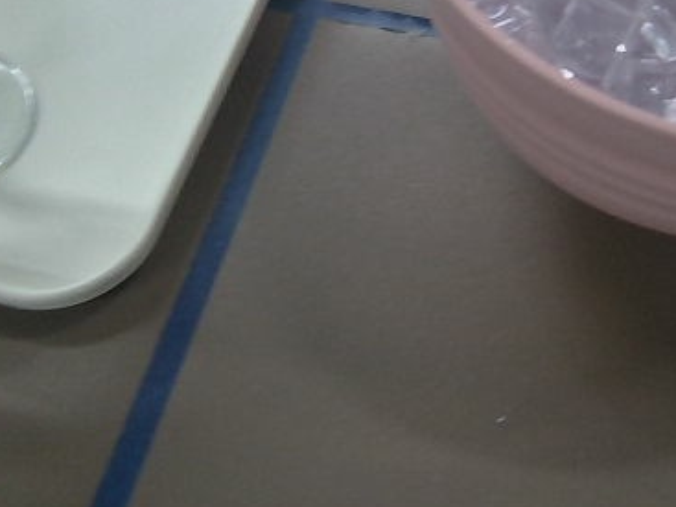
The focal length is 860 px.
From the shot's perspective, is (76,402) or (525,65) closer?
(525,65)

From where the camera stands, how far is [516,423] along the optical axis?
0.810 feet

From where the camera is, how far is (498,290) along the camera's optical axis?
269mm

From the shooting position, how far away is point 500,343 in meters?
0.260

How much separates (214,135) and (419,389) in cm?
11.9

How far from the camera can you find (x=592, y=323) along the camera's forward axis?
261mm

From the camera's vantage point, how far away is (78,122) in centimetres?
31.3

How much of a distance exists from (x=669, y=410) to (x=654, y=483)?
0.073ft

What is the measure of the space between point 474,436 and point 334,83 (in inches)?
5.55

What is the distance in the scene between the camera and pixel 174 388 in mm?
260

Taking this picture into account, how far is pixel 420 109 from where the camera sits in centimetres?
30.8

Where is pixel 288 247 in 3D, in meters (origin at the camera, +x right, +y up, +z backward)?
(-0.016, 0.002, -0.282)

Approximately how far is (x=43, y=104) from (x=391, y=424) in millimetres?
174

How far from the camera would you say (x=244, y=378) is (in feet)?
0.853

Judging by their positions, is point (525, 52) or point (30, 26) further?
point (30, 26)

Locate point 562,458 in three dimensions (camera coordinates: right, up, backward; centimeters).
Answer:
(6.3, -5.8, -24.1)

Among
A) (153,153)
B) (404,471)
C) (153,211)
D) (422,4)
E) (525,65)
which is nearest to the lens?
(525,65)

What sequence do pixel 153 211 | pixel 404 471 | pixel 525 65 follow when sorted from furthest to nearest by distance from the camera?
pixel 153 211, pixel 404 471, pixel 525 65

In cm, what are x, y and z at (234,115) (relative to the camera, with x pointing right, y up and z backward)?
(-3.7, 5.0, -31.2)

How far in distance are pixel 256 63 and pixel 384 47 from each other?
49mm

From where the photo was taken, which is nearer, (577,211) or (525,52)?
(525,52)

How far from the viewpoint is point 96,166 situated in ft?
0.993

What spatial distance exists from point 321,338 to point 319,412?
0.076 feet
